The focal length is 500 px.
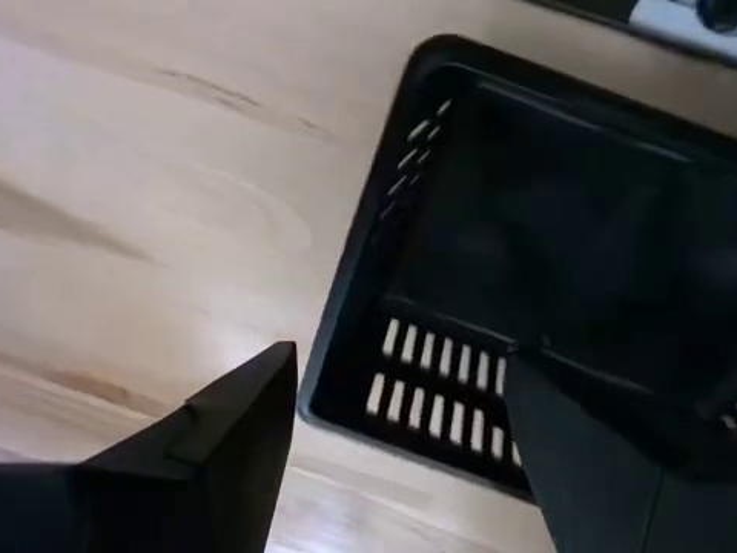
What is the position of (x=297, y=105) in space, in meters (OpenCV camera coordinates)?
(-0.023, -0.054, 0.158)

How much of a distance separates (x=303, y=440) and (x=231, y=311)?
3.22 inches

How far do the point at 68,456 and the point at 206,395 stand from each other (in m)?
0.295

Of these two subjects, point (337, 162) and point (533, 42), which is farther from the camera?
point (337, 162)

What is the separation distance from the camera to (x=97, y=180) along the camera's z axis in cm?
18.8

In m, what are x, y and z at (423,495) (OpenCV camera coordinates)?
(0.028, 0.113, 0.255)

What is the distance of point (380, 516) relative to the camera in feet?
0.898

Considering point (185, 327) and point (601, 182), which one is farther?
point (185, 327)

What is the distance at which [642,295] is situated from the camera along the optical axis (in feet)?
0.553

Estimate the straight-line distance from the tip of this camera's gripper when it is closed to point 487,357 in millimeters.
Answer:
82

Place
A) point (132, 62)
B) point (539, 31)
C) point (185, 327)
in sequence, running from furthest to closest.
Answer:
1. point (185, 327)
2. point (132, 62)
3. point (539, 31)

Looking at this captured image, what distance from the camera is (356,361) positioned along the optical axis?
6.39 inches

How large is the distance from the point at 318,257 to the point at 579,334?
10.0 centimetres

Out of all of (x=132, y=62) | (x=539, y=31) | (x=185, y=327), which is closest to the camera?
(x=539, y=31)

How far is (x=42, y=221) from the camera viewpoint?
0.204 meters

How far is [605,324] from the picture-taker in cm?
17.6

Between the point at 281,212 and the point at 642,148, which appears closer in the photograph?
the point at 642,148

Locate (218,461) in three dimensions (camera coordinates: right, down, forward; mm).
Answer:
(-18, 23, 61)

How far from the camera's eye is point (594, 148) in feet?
0.487

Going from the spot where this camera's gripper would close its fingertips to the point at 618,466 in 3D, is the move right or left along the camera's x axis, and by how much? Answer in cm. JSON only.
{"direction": "right", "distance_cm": 2.5}

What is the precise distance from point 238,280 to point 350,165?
0.070 metres

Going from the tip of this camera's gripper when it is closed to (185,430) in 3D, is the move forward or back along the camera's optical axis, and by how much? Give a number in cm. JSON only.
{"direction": "back", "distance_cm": 4.5}

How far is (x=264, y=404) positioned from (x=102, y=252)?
16.2 cm

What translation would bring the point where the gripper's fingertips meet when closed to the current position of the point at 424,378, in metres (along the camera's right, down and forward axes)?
(0.010, 0.014, 0.058)

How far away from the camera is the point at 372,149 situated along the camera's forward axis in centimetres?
16.2

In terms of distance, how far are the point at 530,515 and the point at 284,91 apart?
0.227 metres

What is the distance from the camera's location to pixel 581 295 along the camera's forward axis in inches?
6.80
